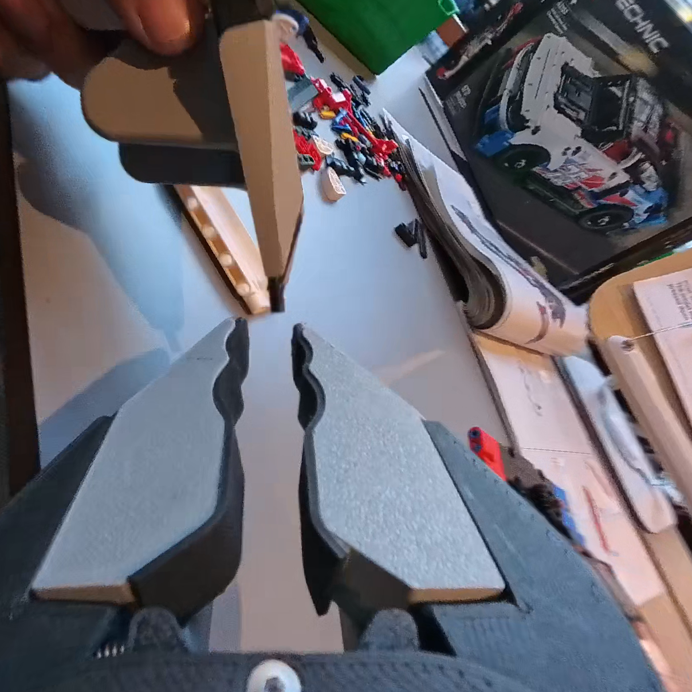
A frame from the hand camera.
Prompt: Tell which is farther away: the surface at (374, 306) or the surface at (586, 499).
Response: The surface at (586, 499).

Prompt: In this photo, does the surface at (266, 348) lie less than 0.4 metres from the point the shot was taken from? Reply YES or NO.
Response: YES.

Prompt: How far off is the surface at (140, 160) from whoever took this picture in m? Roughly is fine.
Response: 0.16 metres.

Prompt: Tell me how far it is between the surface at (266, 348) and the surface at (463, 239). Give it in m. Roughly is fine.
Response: 0.28 metres.

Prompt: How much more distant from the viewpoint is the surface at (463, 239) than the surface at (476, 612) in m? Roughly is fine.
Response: 0.38 metres.

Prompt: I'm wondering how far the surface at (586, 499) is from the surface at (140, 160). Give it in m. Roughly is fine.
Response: 0.46 metres.

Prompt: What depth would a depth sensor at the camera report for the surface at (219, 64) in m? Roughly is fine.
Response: 0.13 metres.

